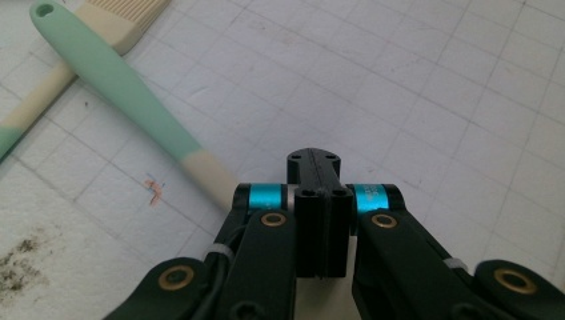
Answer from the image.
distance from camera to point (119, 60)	12.8 cm
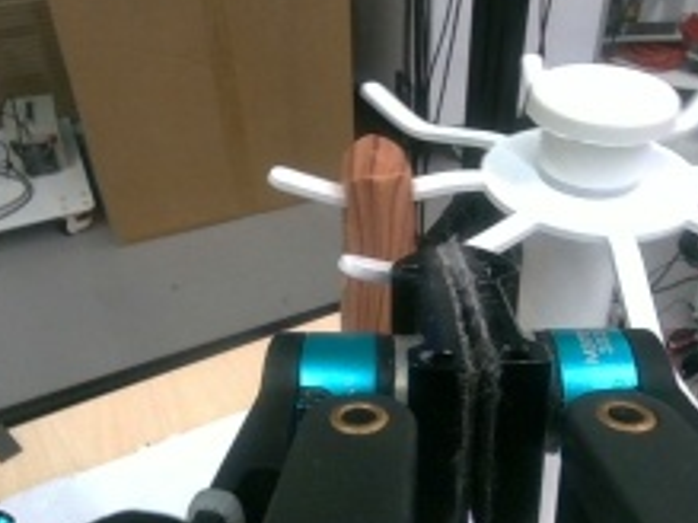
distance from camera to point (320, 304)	172.0 cm
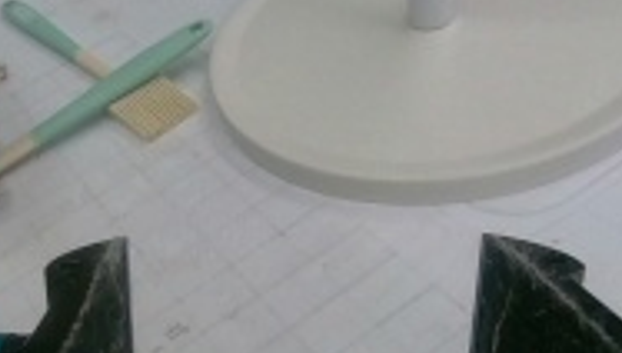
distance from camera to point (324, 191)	28.8 cm
